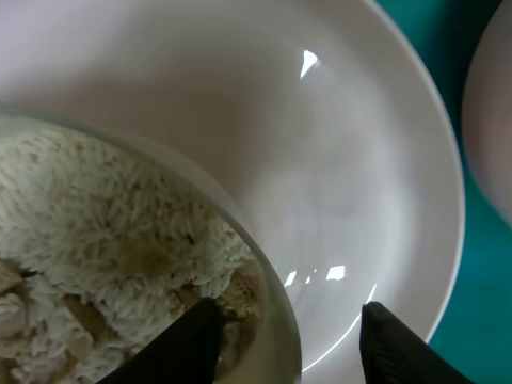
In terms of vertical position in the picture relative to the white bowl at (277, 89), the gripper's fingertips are further down.
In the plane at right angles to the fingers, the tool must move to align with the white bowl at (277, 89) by 0 cm to the left and 5 cm up.
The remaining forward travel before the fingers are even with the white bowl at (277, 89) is 4 cm.
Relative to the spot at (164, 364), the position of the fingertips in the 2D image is higher.
